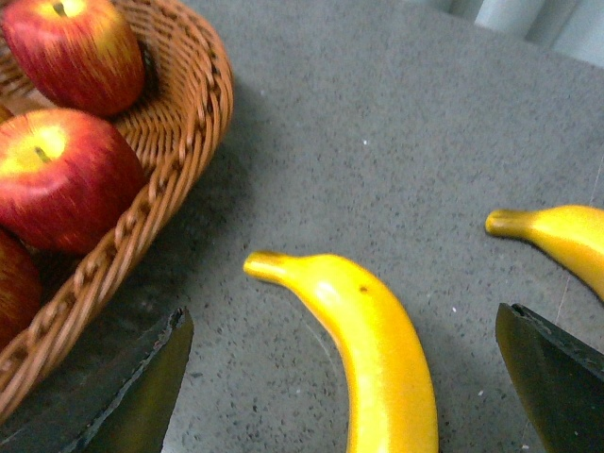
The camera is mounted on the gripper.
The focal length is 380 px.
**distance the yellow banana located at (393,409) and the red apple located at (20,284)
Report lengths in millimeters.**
~172 millimetres

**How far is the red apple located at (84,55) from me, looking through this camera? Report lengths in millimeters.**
~225 millimetres

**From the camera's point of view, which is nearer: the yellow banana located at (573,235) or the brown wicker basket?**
the yellow banana

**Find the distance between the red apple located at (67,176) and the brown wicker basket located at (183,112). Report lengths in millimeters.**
~115 millimetres

